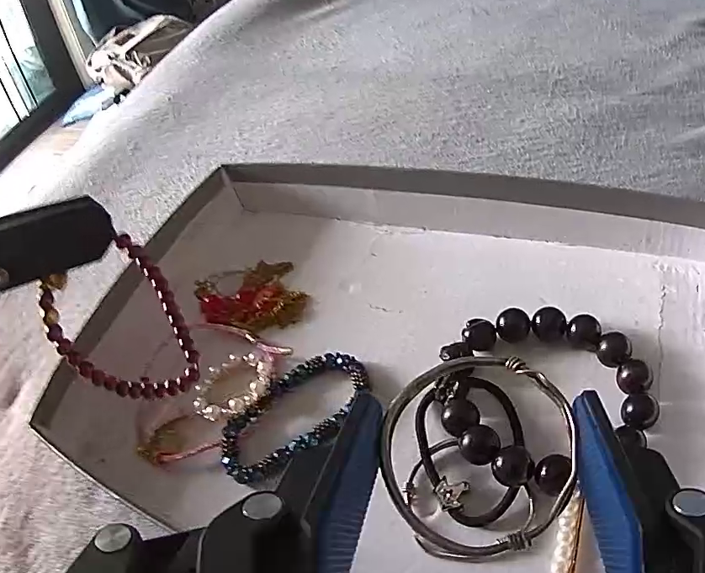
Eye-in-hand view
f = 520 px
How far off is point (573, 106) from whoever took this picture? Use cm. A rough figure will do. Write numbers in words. thirty-three centimetres
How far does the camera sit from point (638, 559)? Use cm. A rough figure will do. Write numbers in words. six centimetres
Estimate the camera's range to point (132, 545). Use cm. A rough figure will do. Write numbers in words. seven centimetres
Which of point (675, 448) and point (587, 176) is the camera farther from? point (587, 176)
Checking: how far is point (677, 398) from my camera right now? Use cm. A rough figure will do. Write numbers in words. seventeen centimetres
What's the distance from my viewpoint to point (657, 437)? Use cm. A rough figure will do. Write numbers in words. sixteen centimetres
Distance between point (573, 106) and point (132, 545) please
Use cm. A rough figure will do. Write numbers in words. thirty-six centimetres
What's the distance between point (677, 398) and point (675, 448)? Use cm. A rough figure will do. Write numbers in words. two centimetres
